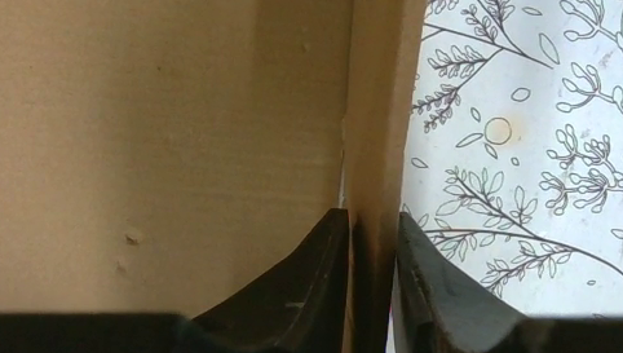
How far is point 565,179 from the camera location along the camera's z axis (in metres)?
0.180

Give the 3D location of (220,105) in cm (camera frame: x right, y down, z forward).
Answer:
(-2.6, -2.1, 16.6)

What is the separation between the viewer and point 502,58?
6.74 inches

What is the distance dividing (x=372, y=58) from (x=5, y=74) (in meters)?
0.101

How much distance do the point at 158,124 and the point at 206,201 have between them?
0.026 metres

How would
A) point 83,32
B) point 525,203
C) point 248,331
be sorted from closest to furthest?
point 248,331
point 83,32
point 525,203

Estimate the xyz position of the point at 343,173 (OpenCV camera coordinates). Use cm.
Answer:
(1.0, -0.1, 16.7)

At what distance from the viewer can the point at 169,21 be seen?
0.527 feet

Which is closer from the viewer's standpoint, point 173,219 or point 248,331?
point 248,331

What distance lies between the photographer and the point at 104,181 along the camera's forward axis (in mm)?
168

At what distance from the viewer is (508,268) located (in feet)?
0.604

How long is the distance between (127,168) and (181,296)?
4.2 cm

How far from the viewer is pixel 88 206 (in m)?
0.169

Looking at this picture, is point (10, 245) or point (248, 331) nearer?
point (248, 331)

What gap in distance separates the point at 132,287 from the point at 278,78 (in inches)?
3.00

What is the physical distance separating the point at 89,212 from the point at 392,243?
9.6cm

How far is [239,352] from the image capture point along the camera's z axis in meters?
0.043

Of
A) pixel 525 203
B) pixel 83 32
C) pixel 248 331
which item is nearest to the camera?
pixel 248 331

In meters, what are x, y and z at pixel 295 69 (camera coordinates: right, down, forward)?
(-0.004, -0.032, 0.165)

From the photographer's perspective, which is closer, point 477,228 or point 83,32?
point 83,32

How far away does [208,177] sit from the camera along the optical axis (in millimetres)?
170

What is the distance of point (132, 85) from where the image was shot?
16.3cm
